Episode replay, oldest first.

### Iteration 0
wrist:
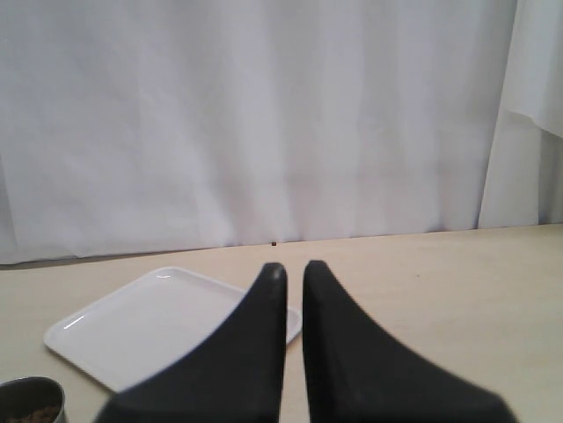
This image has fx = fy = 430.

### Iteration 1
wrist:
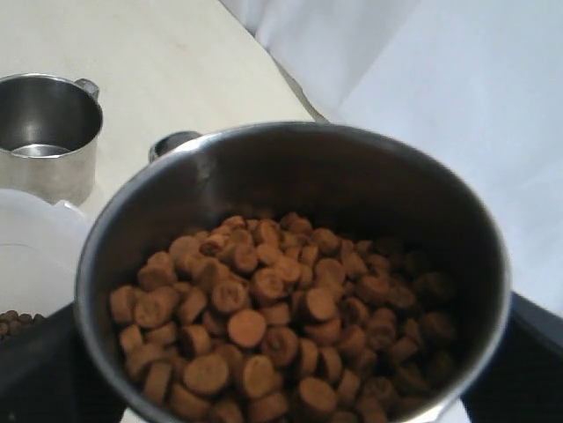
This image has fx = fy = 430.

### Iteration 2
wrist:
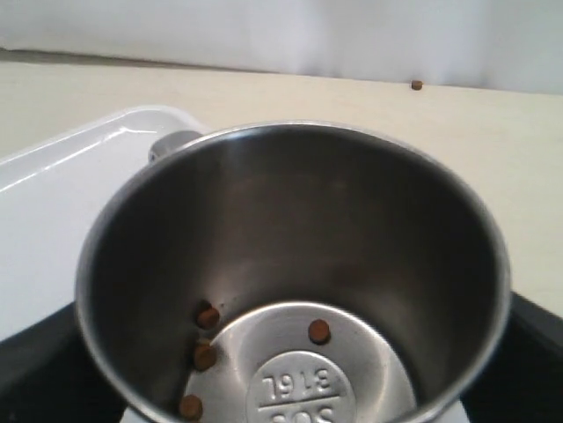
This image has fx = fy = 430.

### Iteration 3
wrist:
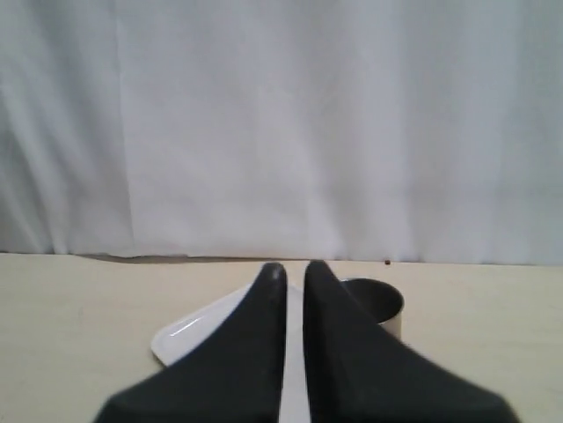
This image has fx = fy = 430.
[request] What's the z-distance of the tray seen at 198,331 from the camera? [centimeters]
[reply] 52.3
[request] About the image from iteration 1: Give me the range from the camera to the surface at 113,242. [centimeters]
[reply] 9.4
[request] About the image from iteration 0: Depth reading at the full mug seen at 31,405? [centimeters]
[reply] 35.6
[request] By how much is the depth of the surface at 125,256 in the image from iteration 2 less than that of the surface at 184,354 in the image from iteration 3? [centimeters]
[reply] 39.4
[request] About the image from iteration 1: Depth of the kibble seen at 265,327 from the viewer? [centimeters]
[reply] 8.1
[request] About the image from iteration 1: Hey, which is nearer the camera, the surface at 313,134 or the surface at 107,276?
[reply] surface at 107,276
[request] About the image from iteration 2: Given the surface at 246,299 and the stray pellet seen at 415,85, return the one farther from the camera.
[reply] stray pellet seen at 415,85
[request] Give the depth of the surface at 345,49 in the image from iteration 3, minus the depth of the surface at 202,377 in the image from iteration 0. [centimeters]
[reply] 50.2
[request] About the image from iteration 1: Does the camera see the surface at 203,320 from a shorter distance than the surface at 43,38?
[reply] Yep
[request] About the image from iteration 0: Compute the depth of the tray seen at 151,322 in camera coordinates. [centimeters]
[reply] 51.5
